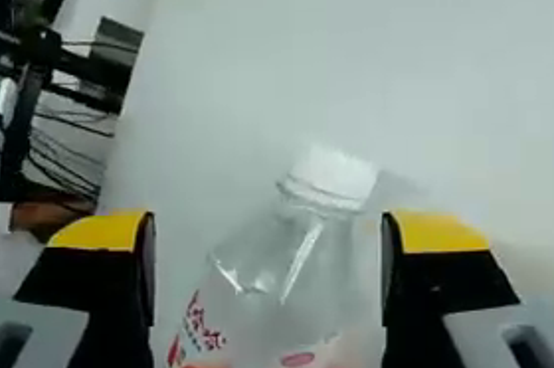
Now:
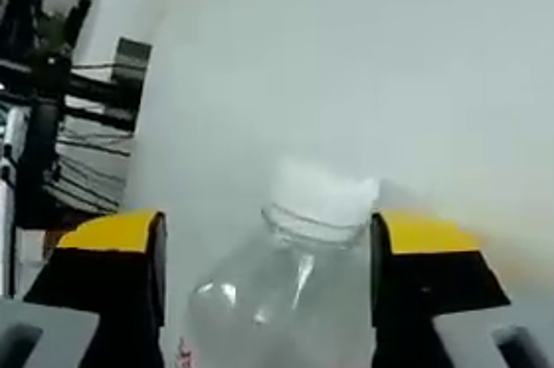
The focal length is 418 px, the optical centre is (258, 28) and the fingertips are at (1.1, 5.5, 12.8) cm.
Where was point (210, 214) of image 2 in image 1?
[204, 212]
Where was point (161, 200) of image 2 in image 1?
[148, 188]
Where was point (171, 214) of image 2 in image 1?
[159, 213]
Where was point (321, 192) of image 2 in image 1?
[329, 165]
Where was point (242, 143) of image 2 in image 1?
[237, 137]
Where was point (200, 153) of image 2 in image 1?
[194, 145]
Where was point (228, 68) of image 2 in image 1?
[227, 66]
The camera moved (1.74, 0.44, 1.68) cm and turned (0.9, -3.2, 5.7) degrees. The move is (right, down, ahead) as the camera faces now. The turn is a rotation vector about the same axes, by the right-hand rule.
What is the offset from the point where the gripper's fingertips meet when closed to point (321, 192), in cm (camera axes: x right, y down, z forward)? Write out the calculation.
Same point in image 1: (329, 165)
Lens distortion: noticeable, but triangulation still works here
With the camera's turn undone = (329, 165) rotated by (-0.9, 3.2, -5.7) degrees = (368, 165)
Parallax in x = 368 - 321 = 47 px
Pixels from centre = 368 - 258 = 110 px
Depth = (focal length · move right - pixels from centre · move ahead) / parallax = (418 · 1.74 - 110 · 1.68) / 47 = (727.32 - 184.8) / 47 = 542.52 / 47 = 11.5 cm
Right of the camera ≈ 1.8 cm
Down from the camera ≈ 4.8 cm
Offset = (right, down, depth) - fingertips = (1.8, 4.8, 11.5) - (1.1, 5.5, 12.8) = (0.7, -0.7, -1.3) cm
Between the fingers? yes
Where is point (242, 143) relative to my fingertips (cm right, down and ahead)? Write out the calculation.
Same point in image 1: (237, 137)
Lens distortion: small
With the camera's turn undone = (237, 137) rotated by (-0.9, 3.2, -5.7) degrees = (272, 144)
Parallax in x = 272 - 242 = 30 px
Pixels from centre = 272 - 258 = 14 px
Depth = (focal length · move right - pixels from centre · move ahead) / parallax = (418 · 1.74 - 14 · 1.68) / 30 = (727.32 - 23.52) / 30 = 703.8 / 30 = 23.5 cm
Right of the camera ≈ -0.9 cm
Down from the camera ≈ 6.7 cm
Offset = (right, down, depth) - fingertips = (-0.9, 6.7, 23.5) - (1.1, 5.5, 12.8) = (-2.0, 1.2, 10.7) cm
Between the fingers? no
